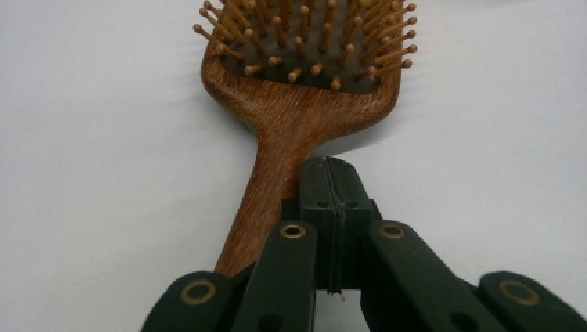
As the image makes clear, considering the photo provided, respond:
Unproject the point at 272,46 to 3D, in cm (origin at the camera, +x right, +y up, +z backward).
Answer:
(-0.8, 4.2, -10.5)

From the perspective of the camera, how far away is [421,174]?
0.121 meters

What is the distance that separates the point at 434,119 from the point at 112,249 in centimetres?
13.9

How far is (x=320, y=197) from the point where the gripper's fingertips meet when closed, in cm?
3.7

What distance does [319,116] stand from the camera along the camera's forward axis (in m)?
0.112

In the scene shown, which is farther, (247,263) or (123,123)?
(123,123)

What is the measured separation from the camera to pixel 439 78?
14.3 centimetres

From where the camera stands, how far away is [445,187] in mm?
119

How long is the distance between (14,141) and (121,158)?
1.83 inches

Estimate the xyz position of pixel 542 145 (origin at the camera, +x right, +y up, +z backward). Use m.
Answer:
(0.107, 0.009, -0.128)

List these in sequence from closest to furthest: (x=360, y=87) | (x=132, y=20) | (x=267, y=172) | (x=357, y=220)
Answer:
(x=357, y=220), (x=267, y=172), (x=360, y=87), (x=132, y=20)

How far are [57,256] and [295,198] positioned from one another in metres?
0.088

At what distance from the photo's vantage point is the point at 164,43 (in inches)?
5.90

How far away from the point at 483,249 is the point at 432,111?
0.202 ft

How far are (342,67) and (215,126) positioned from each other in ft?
0.191

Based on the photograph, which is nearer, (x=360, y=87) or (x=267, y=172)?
(x=267, y=172)

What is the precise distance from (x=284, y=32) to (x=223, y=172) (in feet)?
0.188

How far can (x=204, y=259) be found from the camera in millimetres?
106

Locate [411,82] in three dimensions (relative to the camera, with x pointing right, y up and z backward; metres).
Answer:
(0.056, 0.040, -0.142)

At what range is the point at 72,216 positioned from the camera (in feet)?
0.365

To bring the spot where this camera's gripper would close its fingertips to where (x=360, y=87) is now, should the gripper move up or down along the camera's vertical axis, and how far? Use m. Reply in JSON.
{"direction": "up", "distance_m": 0.038}

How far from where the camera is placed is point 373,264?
0.064 metres

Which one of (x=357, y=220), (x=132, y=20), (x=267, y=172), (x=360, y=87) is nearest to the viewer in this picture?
(x=357, y=220)

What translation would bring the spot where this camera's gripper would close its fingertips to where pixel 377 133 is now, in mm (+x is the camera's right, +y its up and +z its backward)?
(26, 22, -16)

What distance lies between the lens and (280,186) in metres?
0.091

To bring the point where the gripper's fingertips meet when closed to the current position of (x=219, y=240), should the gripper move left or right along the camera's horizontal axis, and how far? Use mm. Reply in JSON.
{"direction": "left", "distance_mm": 37}
